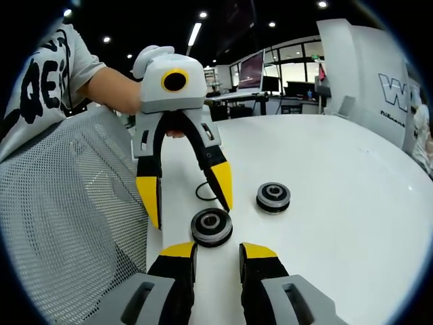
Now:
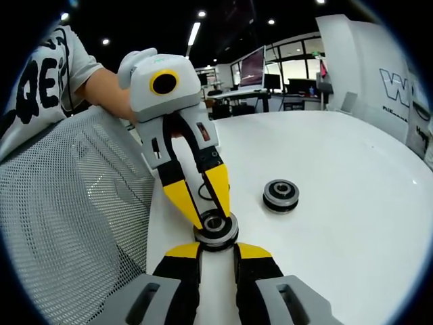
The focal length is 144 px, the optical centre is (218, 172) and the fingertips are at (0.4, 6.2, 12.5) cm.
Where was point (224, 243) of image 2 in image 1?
[219, 239]
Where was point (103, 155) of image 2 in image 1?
[100, 154]
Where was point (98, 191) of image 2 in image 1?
[96, 190]
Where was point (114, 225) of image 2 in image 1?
[112, 223]
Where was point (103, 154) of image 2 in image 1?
[99, 154]
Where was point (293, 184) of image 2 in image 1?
[285, 187]
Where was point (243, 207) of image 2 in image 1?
[238, 207]
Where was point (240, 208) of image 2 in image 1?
[236, 208]
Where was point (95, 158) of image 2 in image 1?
[95, 157]
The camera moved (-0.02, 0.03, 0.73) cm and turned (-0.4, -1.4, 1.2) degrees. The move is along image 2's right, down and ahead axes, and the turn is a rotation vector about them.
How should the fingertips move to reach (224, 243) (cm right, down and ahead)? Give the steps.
Match in image 1: (219, 239)
Lens distortion: small
With the camera's turn undone = (219, 239) rotated by (0.4, 1.4, -1.2) degrees = (224, 238)
Shift in y = 238 - 243 = -5 px, too small to triangulate
Depth by eye ≈ 11.4 cm
Right of the camera ≈ 0.6 cm
Down from the camera ≈ 6.2 cm
From the fingertips = (right, down, depth) - fingertips = (0.6, 6.2, 11.4) - (0.4, 6.2, 12.5) = (0.2, 0.0, -1.1) cm
Between the fingers? yes
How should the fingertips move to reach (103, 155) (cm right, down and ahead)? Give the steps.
Match in image 1: (100, 154)
Lens distortion: too large to triangulate
Depth by eye ≈ 16.8 cm
Right of the camera ≈ -17.5 cm
Down from the camera ≈ -2.6 cm
From the fingertips = (right, down, depth) - fingertips = (-17.5, -2.6, 16.8) - (0.4, 6.2, 12.5) = (-17.9, -8.8, 4.3) cm
Between the fingers? no
